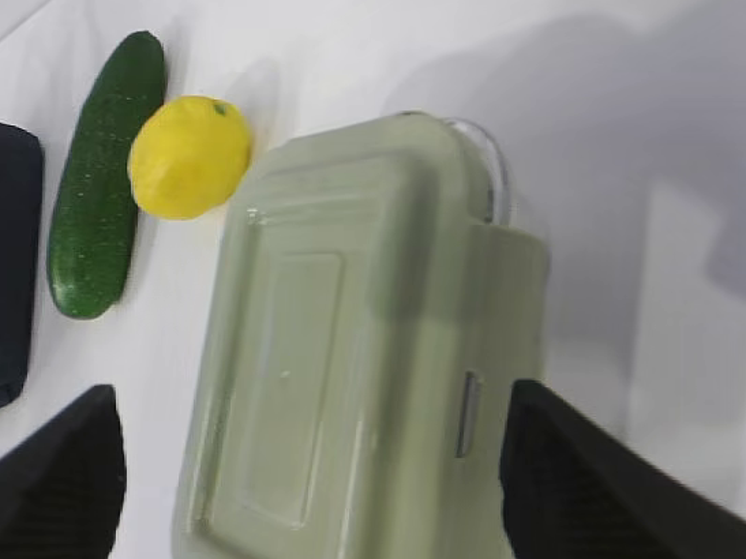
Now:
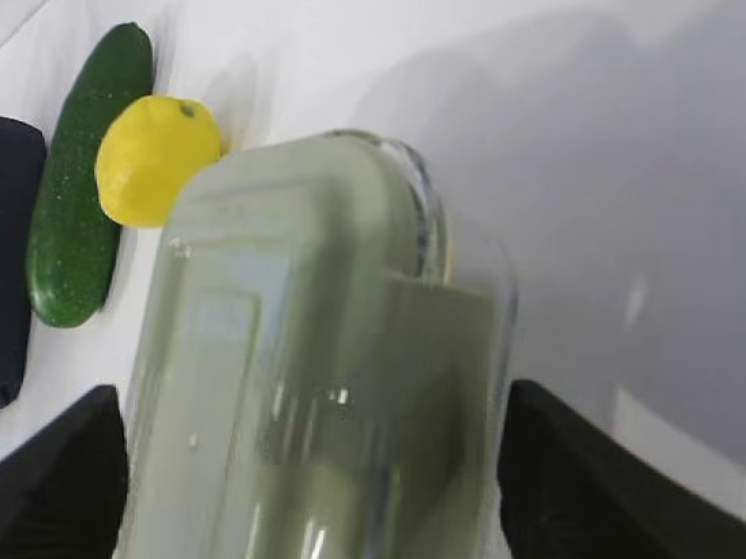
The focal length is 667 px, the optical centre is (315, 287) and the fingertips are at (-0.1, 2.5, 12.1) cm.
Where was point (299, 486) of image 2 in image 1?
[399, 395]
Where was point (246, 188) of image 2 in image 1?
[326, 164]
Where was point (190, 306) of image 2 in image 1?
[270, 267]
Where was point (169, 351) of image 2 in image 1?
[251, 308]
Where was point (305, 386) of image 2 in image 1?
[399, 316]
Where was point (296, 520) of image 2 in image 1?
[398, 422]
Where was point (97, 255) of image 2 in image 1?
[116, 249]
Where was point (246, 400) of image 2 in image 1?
[338, 335]
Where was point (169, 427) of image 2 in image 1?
[256, 367]
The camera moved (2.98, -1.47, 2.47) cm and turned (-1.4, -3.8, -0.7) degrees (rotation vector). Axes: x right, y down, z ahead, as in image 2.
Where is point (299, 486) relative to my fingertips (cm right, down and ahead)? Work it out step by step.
Same point in image 1: (399, 395)
Lens distortion: small
Without the rotation = (399, 395) rotated by (1.4, 3.8, 0.7) degrees = (443, 381)
Disparity in x = 443 − 299 = 144 px
Pixels from centre = 443 − 315 = 128 px
Depth = (focal length × move right − pixels from centre × move ahead) ÷ disparity = (667 × 2.98 − 128 × 2.47) ÷ 144 = (1987.66 − 316.16) ÷ 144 = 1671.5 ÷ 144 = 11.6 cm
Right of the camera = (x − centre x) × depth ÷ focal length = (299 − 315) × 11.6 ÷ 667 = -0.3 cm
Down from the camera = (y − centre y) × depth ÷ focal length = (486 − 287) × 11.6 ÷ 667 = 3.5 cm
Offset = (right, down, depth) − fingertips = (-0.3, 3.5, 11.6) − (-0.1, 2.5, 12.1) = (-0.2, 1.0, -0.5) cm
Between the fingers? yes
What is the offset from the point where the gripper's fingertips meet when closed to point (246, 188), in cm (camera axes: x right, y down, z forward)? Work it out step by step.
Same point in image 1: (326, 164)
Lens distortion: small
Without the rotation = (326, 164) rotated by (1.4, 3.8, 0.7) degrees = (372, 147)
Disparity in x = 372 − 246 = 126 px
Pixels from centre = 372 − 315 = 57 px
Depth = (focal length × move right − pixels from centre × move ahead) ÷ disparity = (667 × 2.98 − 57 × 2.47) ÷ 126 = (1987.66 − 140.79) ÷ 126 = 1846.87 ÷ 126 = 14.7 cm
Right of the camera = (x − centre x) × depth ÷ focal length = (246 − 315) × 14.7 ÷ 667 = -1.5 cm
Down from the camera = (y − centre y) × depth ÷ focal length = (188 − 287) × 14.7 ÷ 667 = -2.2 cm
Offset = (right, down, depth) − fingertips = (-1.5, -2.2, 14.7) − (-0.1, 2.5, 12.1) = (-1.4, -4.7, 2.6) cm
Between the fingers? no
